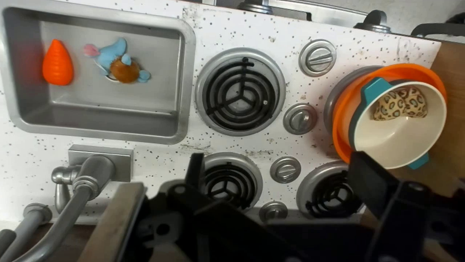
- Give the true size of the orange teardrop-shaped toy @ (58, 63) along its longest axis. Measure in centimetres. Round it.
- 7 centimetres.
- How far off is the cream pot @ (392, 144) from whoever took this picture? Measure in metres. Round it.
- 0.40 metres.
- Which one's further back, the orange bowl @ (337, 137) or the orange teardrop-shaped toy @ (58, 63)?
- The orange teardrop-shaped toy.
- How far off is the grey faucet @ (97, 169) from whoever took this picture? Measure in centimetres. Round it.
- 40 centimetres.
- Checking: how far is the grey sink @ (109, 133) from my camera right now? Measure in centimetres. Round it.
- 43 centimetres.
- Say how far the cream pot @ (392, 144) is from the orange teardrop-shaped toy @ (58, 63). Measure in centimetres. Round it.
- 54 centimetres.
